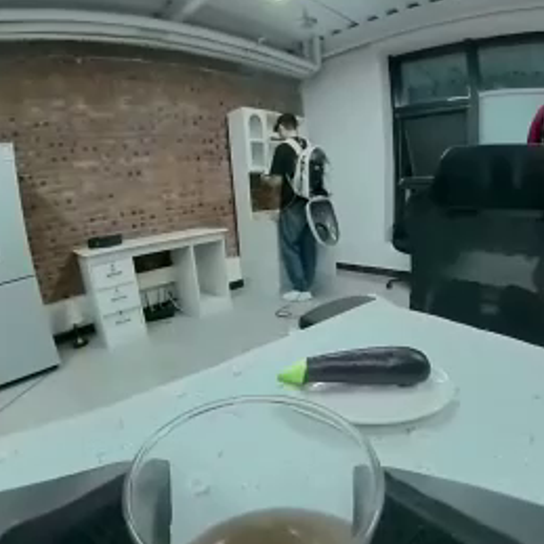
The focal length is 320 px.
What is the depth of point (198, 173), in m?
3.055
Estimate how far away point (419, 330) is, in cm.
44.9
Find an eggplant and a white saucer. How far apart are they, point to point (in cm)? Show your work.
Eggplant: pixel (381, 366), depth ~ 31.9 cm
White saucer: pixel (358, 404), depth ~ 30.5 cm
Gap across the image ~ 4.5 cm
Depth gap = 31.9 - 30.5 = 1.4 cm
Total distance = sqrt(gap across the image**2 + depth gap**2) = sqrt(4.5**2 + 1.4**2) = 4.7 cm
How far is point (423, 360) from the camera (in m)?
0.311
